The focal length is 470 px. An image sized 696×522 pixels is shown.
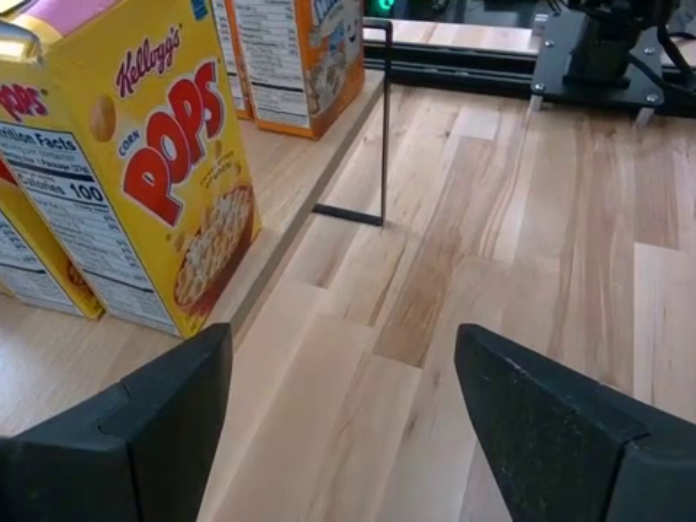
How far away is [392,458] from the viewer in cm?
29.9

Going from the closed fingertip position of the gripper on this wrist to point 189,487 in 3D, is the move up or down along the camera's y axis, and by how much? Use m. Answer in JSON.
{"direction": "down", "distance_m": 0.018}

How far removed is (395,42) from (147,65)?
57.3 cm

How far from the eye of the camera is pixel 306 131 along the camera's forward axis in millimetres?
272

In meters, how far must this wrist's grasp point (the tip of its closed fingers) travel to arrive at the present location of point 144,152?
0.086

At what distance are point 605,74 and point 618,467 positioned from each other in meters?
0.565

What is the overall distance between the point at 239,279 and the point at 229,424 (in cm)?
15.3

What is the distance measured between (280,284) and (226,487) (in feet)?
0.540

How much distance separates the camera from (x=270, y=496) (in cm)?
28.4

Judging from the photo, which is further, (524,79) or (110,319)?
(524,79)

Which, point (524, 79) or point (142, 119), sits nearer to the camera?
point (142, 119)

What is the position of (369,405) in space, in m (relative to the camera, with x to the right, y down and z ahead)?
(0.014, 0.099, 0.323)

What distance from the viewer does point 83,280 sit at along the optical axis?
0.590 ft

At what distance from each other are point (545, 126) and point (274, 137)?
36.2 centimetres

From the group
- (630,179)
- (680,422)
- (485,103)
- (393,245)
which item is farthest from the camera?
(485,103)

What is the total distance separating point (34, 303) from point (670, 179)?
521 mm

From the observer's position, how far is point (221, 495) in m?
0.285

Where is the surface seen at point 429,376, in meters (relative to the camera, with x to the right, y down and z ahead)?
(0.057, 0.081, 0.336)

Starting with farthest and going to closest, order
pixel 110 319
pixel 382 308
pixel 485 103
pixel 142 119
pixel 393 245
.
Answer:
1. pixel 485 103
2. pixel 393 245
3. pixel 382 308
4. pixel 110 319
5. pixel 142 119

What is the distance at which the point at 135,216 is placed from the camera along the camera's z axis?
14.0 centimetres

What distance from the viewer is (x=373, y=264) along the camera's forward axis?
40.7 centimetres

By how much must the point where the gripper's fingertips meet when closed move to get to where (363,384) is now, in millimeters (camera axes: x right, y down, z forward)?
(10, 67, 223)

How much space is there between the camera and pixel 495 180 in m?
0.472

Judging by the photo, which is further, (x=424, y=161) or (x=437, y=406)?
(x=424, y=161)

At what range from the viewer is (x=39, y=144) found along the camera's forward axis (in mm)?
119

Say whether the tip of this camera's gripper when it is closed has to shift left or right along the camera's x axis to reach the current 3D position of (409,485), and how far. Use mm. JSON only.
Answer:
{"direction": "right", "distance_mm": 36}

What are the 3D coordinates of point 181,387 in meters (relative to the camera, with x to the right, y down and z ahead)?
(-0.026, 0.020, 0.072)
